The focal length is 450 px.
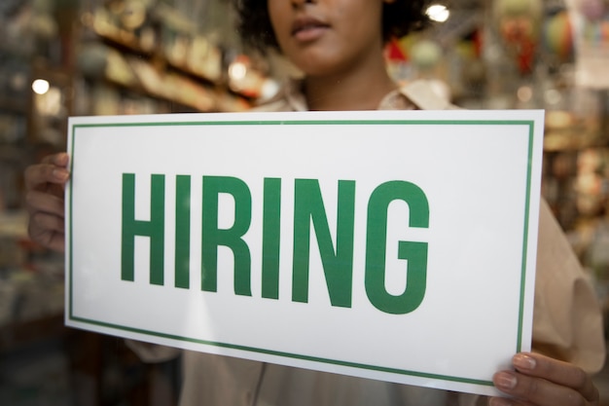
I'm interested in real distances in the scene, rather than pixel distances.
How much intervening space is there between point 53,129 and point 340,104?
45cm

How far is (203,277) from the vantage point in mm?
457

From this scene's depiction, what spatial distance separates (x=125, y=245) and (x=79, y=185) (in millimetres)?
91

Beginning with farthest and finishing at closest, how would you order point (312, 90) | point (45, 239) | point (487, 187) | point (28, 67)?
1. point (28, 67)
2. point (45, 239)
3. point (312, 90)
4. point (487, 187)

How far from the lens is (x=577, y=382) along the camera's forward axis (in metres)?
0.39

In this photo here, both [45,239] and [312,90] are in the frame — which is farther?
[45,239]

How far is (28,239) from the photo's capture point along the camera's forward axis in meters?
0.63

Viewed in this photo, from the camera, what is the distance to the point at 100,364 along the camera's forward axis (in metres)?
0.57

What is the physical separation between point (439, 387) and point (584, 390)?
0.43ft

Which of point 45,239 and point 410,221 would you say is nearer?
point 410,221

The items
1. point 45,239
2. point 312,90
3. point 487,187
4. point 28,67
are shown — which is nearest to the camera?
point 487,187

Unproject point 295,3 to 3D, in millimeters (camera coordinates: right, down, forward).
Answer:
(-9, -195, 438)

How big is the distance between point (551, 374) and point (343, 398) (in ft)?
0.62

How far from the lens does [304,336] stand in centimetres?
42

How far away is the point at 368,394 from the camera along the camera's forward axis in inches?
17.4

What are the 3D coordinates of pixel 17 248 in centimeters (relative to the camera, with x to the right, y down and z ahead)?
(-52, 8, 81)

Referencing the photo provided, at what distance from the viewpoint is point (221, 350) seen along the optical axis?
46 centimetres

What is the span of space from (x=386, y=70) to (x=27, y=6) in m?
0.71

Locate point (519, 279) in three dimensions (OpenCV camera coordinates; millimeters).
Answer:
(177, 63, 368)

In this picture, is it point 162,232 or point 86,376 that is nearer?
point 162,232

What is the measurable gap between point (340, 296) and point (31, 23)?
0.76 m

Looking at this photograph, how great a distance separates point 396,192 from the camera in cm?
39

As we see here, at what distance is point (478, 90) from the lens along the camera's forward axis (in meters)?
0.44
